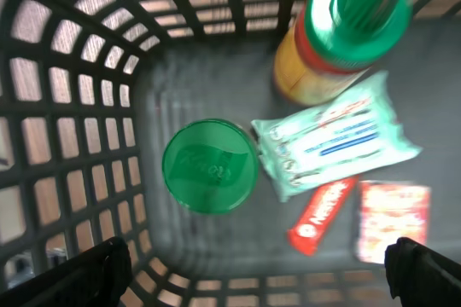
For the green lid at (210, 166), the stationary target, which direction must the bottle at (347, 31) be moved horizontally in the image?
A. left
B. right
A
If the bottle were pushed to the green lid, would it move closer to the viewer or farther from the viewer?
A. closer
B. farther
B
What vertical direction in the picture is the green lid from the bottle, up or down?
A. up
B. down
B
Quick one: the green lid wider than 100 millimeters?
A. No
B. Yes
A
